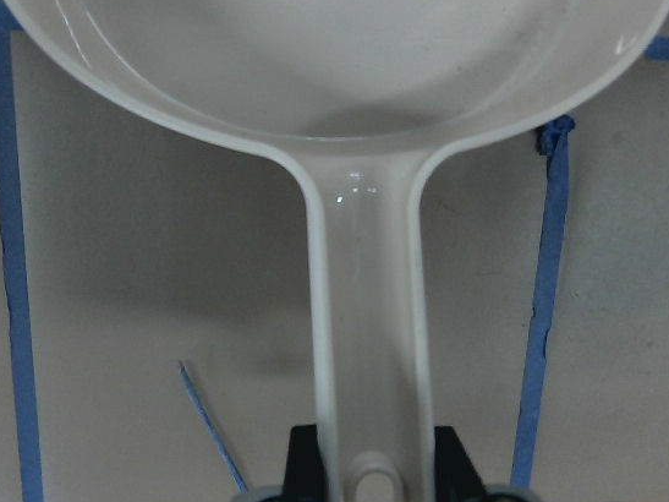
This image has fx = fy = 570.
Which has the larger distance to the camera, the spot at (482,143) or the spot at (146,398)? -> The spot at (146,398)
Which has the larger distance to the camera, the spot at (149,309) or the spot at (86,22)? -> The spot at (149,309)
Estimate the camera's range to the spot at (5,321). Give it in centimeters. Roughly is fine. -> 25 cm
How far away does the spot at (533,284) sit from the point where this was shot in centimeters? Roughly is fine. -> 26 cm
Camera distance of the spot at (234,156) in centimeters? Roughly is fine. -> 24 cm
